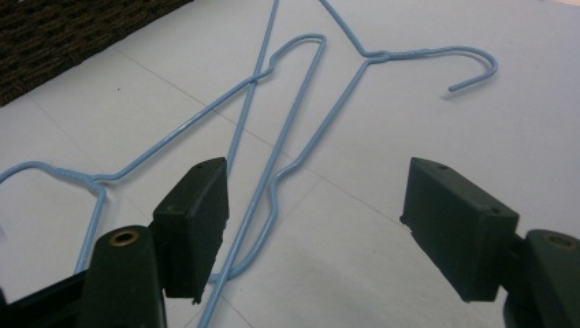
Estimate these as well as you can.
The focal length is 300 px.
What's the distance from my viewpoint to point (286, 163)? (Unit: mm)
Depth: 205 millimetres.

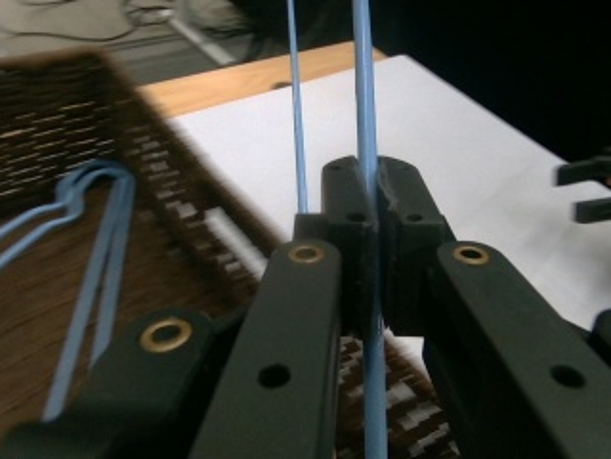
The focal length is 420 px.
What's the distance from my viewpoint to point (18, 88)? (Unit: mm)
Depth: 306 millimetres.

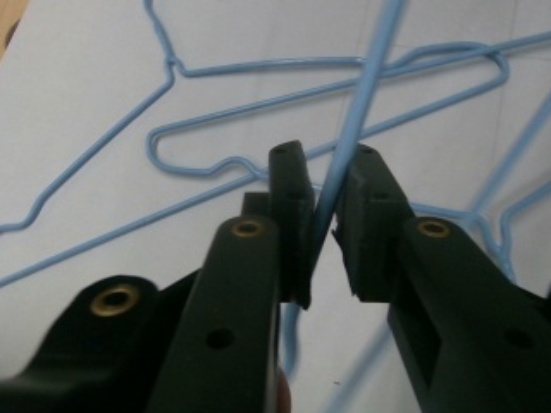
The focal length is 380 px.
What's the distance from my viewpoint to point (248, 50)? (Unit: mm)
Depth: 267 millimetres.

